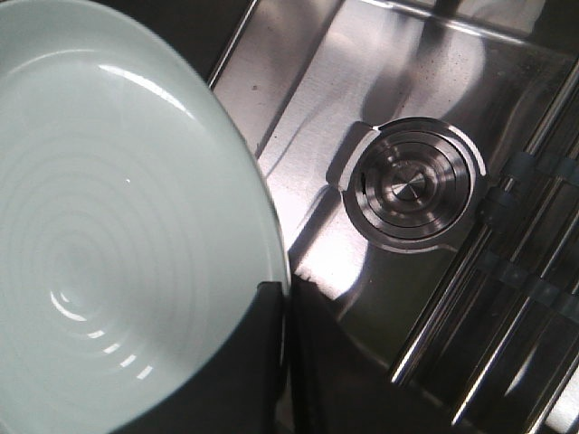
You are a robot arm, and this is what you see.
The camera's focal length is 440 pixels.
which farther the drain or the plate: the drain
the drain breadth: 11.5 cm
